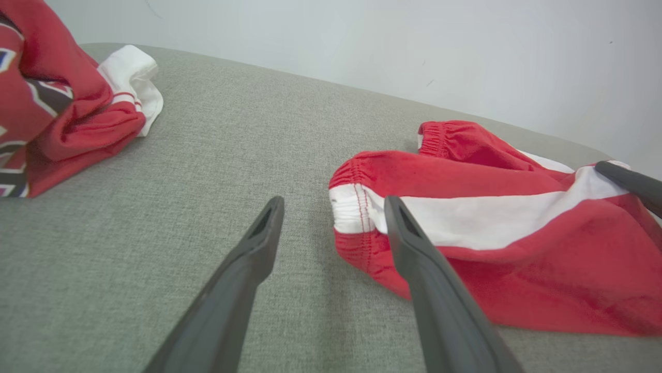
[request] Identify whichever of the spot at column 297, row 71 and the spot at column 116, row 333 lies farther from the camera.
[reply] The spot at column 297, row 71
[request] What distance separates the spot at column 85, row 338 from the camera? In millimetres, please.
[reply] ~95 mm
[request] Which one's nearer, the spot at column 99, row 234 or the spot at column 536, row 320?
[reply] The spot at column 99, row 234
